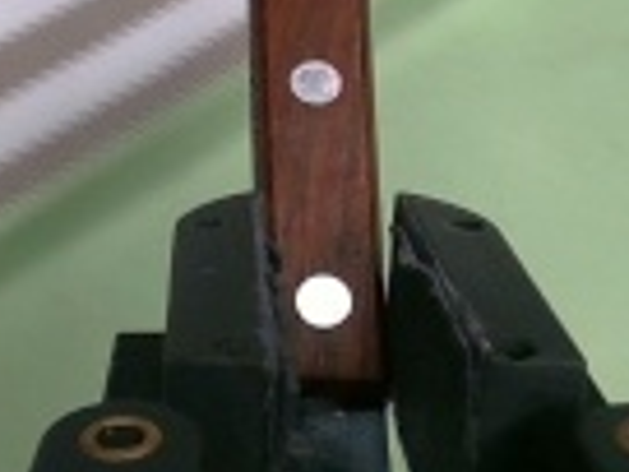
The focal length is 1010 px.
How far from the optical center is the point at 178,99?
19.0cm

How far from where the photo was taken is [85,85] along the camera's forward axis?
0.19m

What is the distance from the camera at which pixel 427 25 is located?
21.0 cm

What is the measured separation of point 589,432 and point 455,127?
13.1 centimetres

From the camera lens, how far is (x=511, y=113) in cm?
20.4

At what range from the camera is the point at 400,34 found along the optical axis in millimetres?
207

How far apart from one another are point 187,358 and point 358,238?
2.7 centimetres

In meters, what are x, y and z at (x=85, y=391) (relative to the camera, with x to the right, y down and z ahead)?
(-0.036, 0.024, 0.157)

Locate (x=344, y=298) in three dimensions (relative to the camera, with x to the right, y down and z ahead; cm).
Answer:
(0.3, 0.6, 9.6)

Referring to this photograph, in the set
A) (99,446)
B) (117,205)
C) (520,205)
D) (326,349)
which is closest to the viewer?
(99,446)

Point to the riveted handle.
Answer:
(307, 11)

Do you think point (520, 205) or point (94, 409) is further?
point (520, 205)

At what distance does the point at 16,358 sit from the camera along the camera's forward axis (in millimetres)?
157

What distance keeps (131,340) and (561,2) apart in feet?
0.53

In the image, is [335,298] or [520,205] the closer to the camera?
[335,298]

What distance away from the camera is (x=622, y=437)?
2.86 inches

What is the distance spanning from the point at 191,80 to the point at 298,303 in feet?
0.35

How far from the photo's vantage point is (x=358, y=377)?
0.09m
